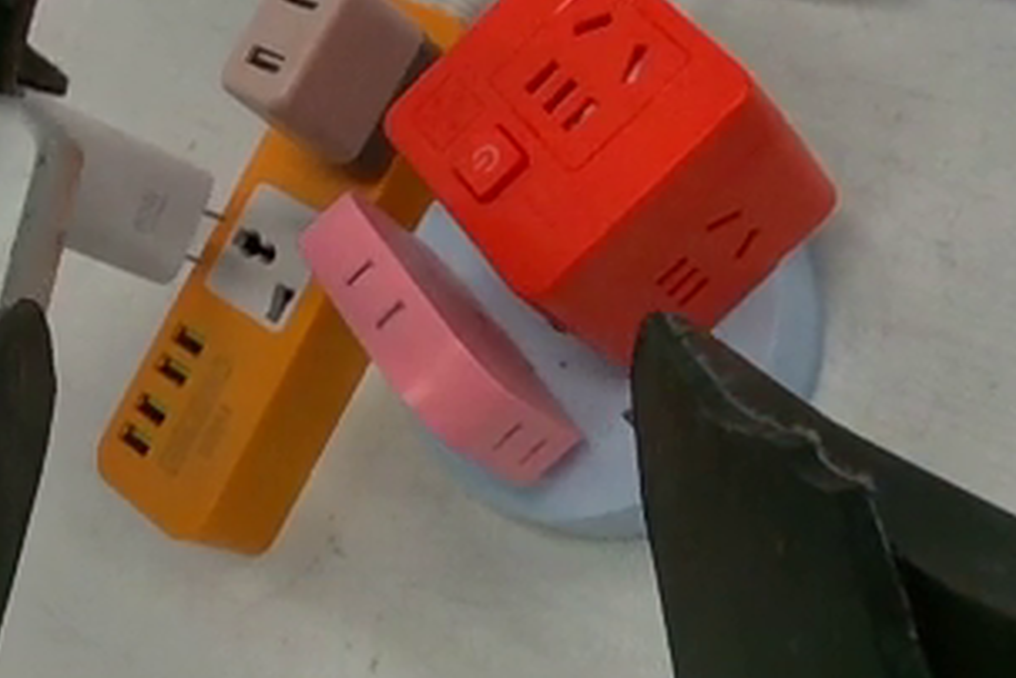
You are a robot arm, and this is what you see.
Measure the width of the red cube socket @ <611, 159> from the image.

Just about 7.9 cm.

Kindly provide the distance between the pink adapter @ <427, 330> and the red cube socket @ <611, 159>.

Looks like 4.9 cm.

